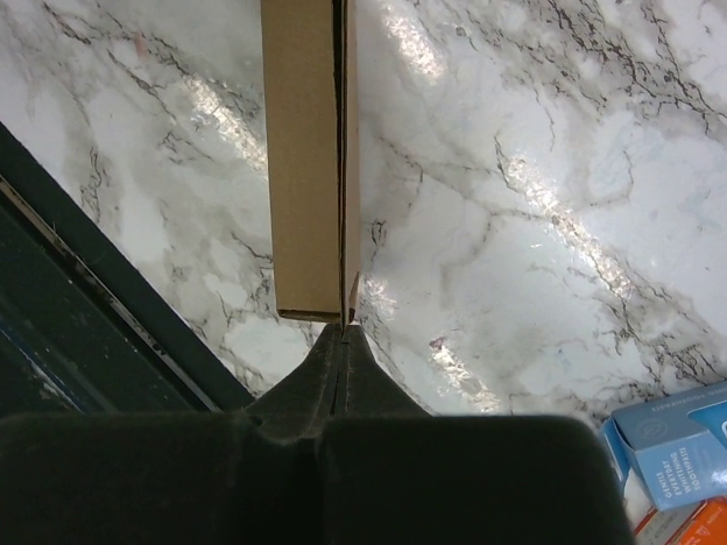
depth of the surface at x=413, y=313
24.7 centimeters
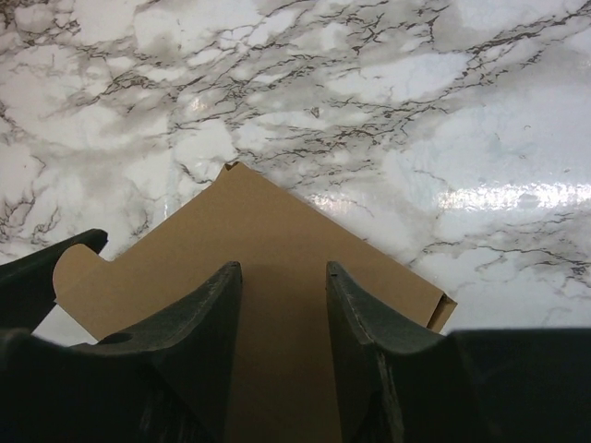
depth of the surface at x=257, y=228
17.2 centimeters
